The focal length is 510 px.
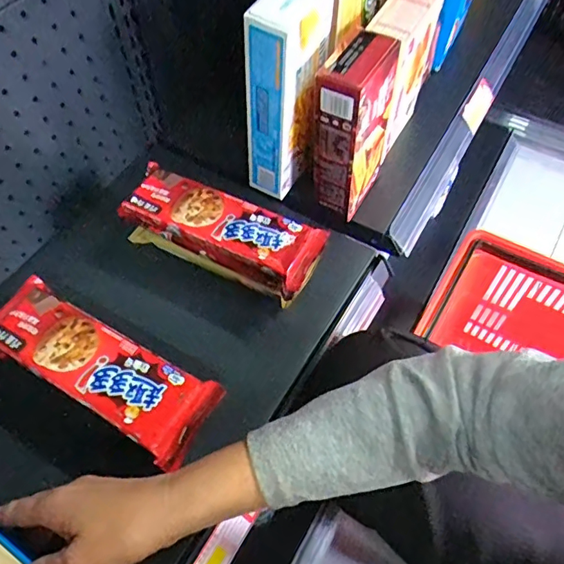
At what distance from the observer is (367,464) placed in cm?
37.4

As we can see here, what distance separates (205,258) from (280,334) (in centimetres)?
11.8

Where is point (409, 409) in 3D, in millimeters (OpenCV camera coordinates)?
(93, 93, 375)

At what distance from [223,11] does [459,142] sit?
39.1 cm

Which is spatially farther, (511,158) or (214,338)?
(511,158)

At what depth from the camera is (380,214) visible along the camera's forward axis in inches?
42.70

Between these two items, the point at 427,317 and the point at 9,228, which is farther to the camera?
the point at 427,317

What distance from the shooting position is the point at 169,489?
36.2cm

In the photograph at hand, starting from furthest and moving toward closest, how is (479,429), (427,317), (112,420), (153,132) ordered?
(427,317), (153,132), (112,420), (479,429)

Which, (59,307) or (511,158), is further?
(511,158)

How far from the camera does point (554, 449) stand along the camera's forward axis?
0.304 meters

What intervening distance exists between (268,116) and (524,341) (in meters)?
0.652

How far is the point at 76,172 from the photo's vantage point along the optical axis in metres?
0.597

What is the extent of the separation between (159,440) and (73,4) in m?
0.410

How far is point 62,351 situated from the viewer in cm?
46.1

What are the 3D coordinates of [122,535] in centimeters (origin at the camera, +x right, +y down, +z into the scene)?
(-10.8, 17.1, 34.6)

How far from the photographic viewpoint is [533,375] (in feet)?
1.108

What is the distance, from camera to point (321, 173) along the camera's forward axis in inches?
22.83

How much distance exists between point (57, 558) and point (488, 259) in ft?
2.366

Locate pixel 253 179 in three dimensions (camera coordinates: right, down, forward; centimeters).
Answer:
(-3.6, -12.7, 63.8)

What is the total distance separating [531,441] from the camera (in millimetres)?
316

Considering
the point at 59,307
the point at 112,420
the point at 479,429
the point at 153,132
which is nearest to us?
the point at 479,429

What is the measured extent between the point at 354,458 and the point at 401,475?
0.045 metres
